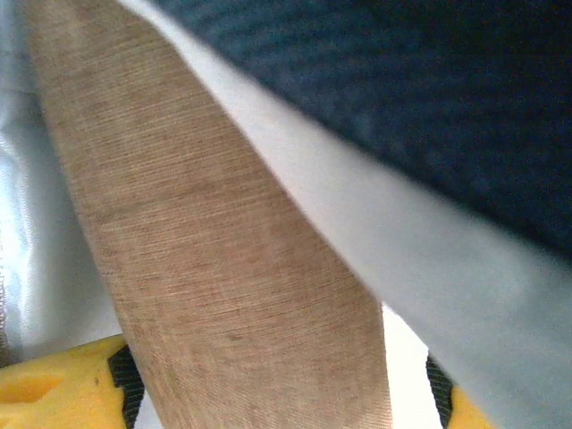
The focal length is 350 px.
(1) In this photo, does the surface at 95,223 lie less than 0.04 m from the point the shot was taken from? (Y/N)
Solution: N
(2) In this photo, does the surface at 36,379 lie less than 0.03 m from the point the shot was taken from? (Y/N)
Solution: N
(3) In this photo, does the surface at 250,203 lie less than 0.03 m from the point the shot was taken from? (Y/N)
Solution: N
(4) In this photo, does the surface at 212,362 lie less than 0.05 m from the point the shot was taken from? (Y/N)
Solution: N
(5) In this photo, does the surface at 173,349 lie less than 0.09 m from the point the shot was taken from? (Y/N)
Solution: Y
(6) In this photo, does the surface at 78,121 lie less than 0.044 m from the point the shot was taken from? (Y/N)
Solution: N
